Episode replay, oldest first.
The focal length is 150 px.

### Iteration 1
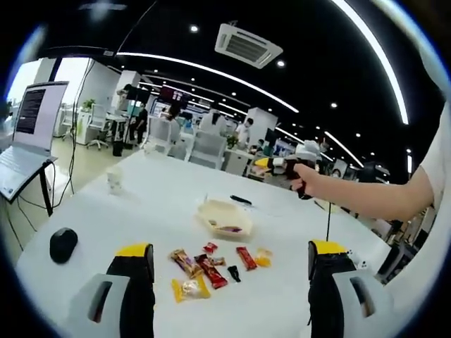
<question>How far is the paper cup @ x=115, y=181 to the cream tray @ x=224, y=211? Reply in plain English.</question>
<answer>Straight-line distance, the paper cup @ x=115, y=181 to the cream tray @ x=224, y=211: 43.2 centimetres.</answer>

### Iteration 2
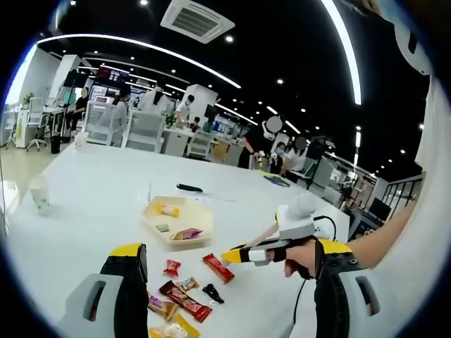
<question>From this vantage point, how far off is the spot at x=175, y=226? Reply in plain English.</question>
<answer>The camera depth at the spot at x=175, y=226 is 38.0 centimetres.</answer>
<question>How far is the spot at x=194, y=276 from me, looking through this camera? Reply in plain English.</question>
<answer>The spot at x=194, y=276 lies at roughly 25.5 centimetres from the camera.</answer>

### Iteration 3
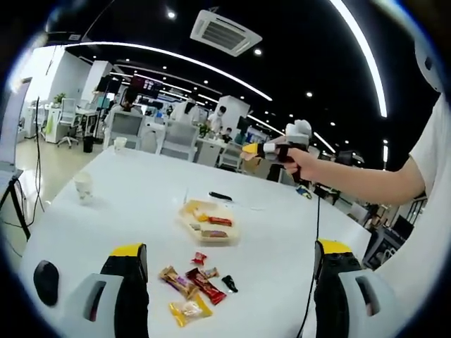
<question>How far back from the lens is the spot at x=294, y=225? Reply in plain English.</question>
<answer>In this image, the depth of the spot at x=294, y=225 is roughly 70.2 centimetres.</answer>
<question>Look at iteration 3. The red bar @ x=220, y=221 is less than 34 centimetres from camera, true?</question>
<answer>No.</answer>
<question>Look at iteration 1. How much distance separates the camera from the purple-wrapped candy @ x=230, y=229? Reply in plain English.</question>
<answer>In camera coordinates, the purple-wrapped candy @ x=230, y=229 has a depth of 46.4 centimetres.</answer>

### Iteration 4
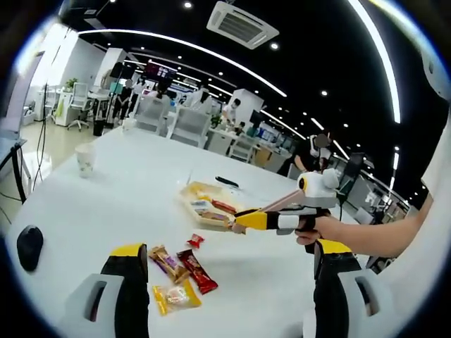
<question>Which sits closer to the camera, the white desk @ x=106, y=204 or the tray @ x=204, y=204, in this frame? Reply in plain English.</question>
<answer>Depth-wise, of the white desk @ x=106, y=204 and the tray @ x=204, y=204, the nearer is the white desk.</answer>
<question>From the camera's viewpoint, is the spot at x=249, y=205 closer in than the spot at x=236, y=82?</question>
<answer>Yes.</answer>
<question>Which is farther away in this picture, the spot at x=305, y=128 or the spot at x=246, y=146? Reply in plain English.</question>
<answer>Of the spot at x=305, y=128 and the spot at x=246, y=146, the camera is farther from the spot at x=305, y=128.</answer>
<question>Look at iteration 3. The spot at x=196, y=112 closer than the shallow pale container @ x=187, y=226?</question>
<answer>No.</answer>
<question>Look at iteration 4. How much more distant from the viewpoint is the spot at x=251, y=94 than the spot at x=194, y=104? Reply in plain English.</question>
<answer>Behind the spot at x=194, y=104, at a greater camera distance, sits the spot at x=251, y=94, by 300.0 centimetres.</answer>
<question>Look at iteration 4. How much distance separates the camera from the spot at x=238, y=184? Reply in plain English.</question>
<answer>The distance between the lens and the spot at x=238, y=184 is 75.8 centimetres.</answer>
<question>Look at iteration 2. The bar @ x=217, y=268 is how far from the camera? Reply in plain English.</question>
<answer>The estimated depth of the bar @ x=217, y=268 from the camera is 28.7 centimetres.</answer>
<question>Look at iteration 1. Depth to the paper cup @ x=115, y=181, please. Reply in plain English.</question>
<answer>In camera coordinates, the paper cup @ x=115, y=181 has a depth of 39.7 centimetres.</answer>
